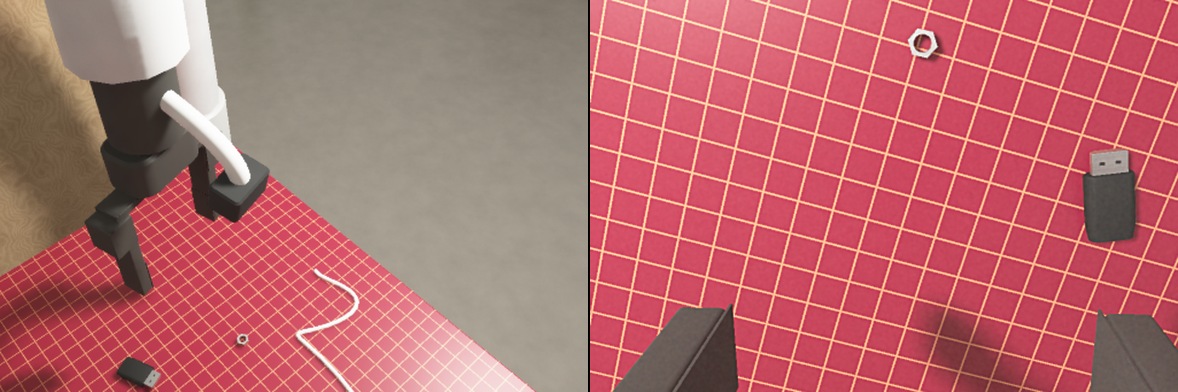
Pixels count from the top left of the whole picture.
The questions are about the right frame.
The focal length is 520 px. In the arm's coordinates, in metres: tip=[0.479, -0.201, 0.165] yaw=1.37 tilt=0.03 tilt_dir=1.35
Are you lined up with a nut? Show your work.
Nut: pixel (931, 47)
Where the gripper would land: (909, 199)
Error right in the image ~ 0.008 m
Error up in the image ~ 0.062 m
Image right, in the arm's axes = (cos(yaw), sin(yaw)) = (cos(1.37), sin(1.37)) = (0.199, 0.980)
Image up, in the arm's axes = (-sin(yaw), cos(yaw)) = (-0.980, 0.199)
Move = error right * image right + error up * image up = 0.008 * (0.199, 0.980) + 0.062 * (-0.980, 0.199) = (-0.059, 0.020) m
New position = tip + move = (0.479, -0.201) + (-0.059, 0.020) = (0.420, -0.181) m
Distance to move = sqrt((-0.059)**2 + 0.020**2) = 0.062 m
Lined up (within 0.02 m)? 0.062 >= 0.02, so no
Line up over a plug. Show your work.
Plug: pixel (1109, 197)
Where the gripper would land: (909, 199)
Error right in the image ~ 0.078 m
Error up in the image ~ 0.005 m
Image right, in the arm's axes = (cos(yaw), sin(yaw)) = (cos(1.37), sin(1.37)) = (0.199, 0.980)
Image up, in the arm's axes = (-sin(yaw), cos(yaw)) = (-0.980, 0.199)
Move = error right * image right + error up * image up = 0.078 * (0.199, 0.980) + 0.005 * (-0.980, 0.199) = (0.011, 0.077) m
New position = tip + move = (0.479, -0.201) + (0.011, 0.077) = (0.490, -0.124) m
Distance to move = sqrt(0.011**2 + 0.077**2) = 0.078 m
Lined up already (within 0.02 m)? 0.078 >= 0.02, so no
